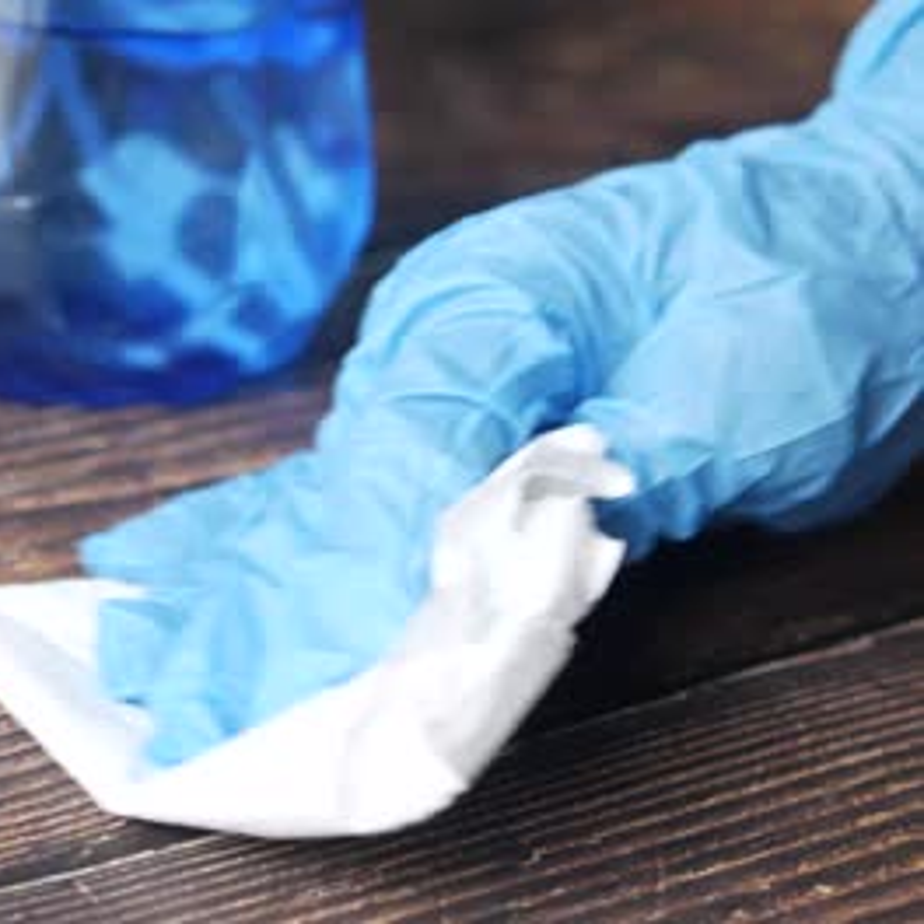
Q1. Could you estimate how far the white cleaning cloth is from the camera? (in cm)
A1. 81.4 centimetres

